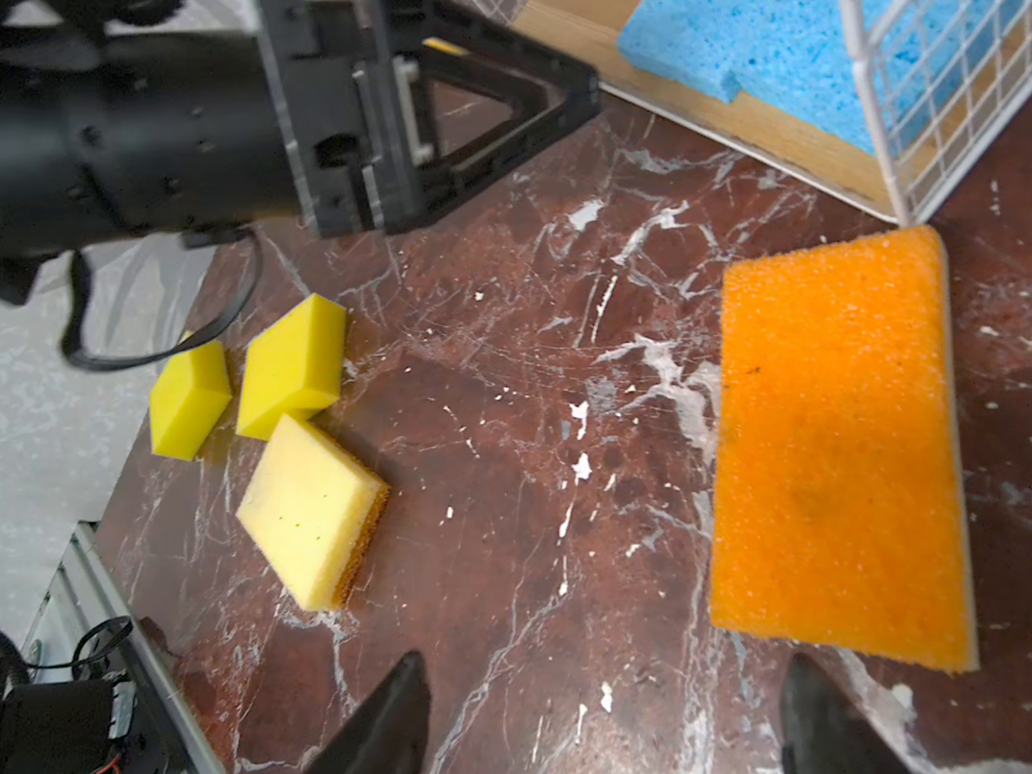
**Question:** Suppose a cable pulls the pale yellow sponge at pixel (315, 498) and the orange-faced pale foam sponge at pixel (843, 560) toward the lens at the same speed. Does the pale yellow sponge at pixel (315, 498) arrive first?
a: yes b: no
**Answer:** b

**Question:** Pulled directly away from the camera, would the orange-faced pale foam sponge at pixel (843, 560) lead the way ahead of the pale yellow sponge at pixel (315, 498)?
a: no b: yes
**Answer:** a

**Question:** To move the orange-faced pale foam sponge at pixel (843, 560) toward the middle of the image, do I slide it right or left?
a: right b: left
**Answer:** b

**Question:** If this photo were rotated 90 degrees counterclockwise, would the pale yellow sponge at pixel (315, 498) be above or below the orange-faced pale foam sponge at pixel (843, 560)?
a: below b: above
**Answer:** a

**Question:** If you stood in front of the camera looking at it, would the pale yellow sponge at pixel (315, 498) be on your right?
a: yes b: no
**Answer:** a

